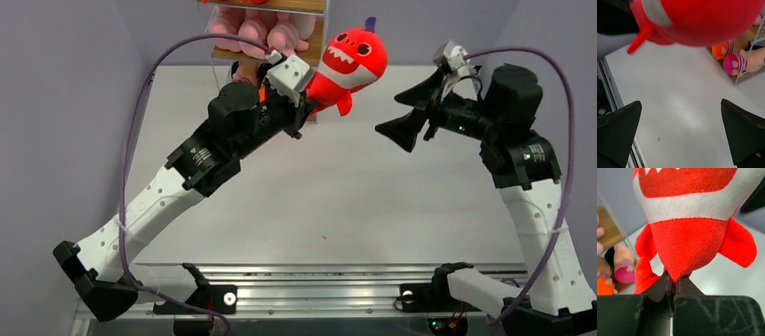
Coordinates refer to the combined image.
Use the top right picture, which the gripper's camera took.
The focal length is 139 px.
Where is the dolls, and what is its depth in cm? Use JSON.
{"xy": [737, 59], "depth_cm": 51.4}
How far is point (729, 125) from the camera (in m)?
0.118
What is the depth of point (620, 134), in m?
0.101
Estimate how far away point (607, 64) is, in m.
0.745
